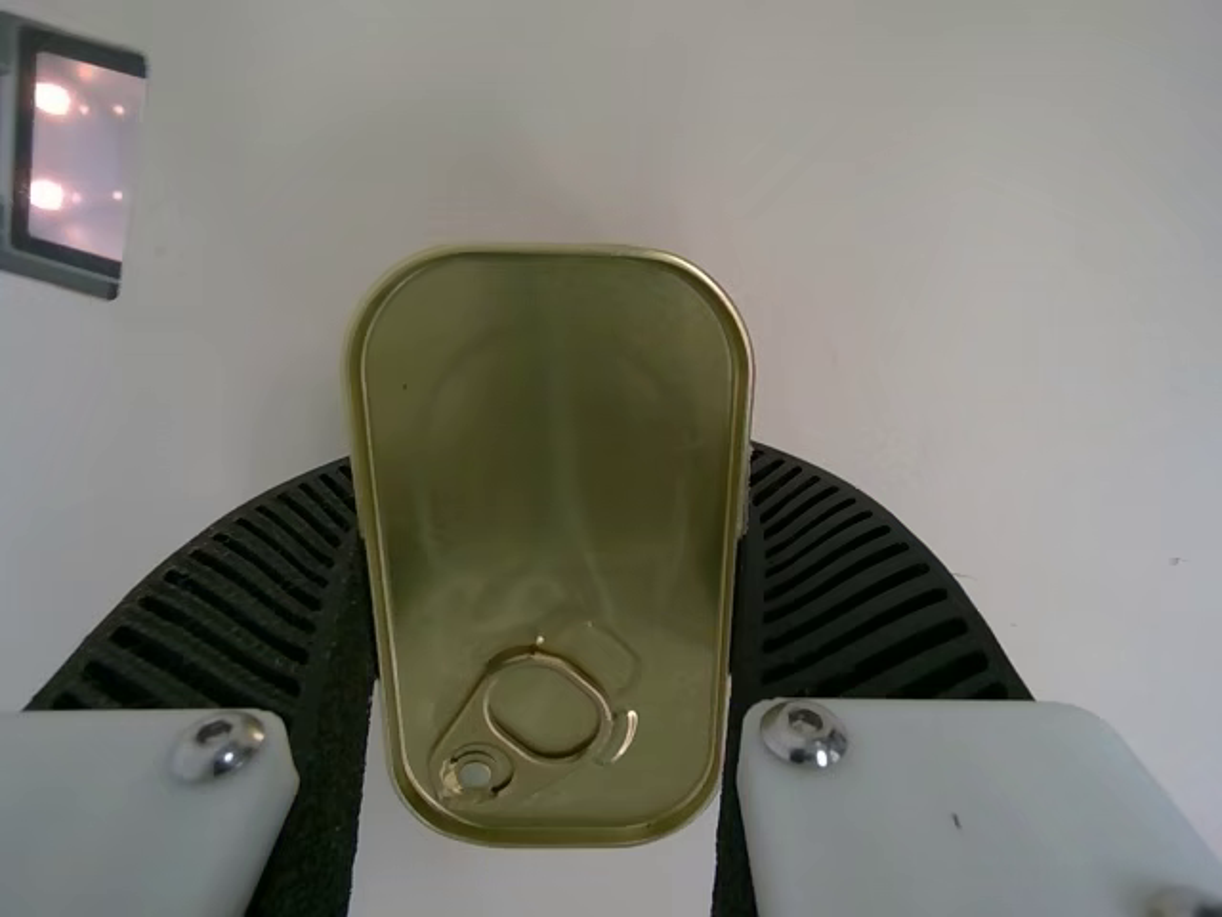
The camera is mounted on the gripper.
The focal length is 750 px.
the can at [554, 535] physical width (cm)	5.2
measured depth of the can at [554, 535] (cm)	10.8
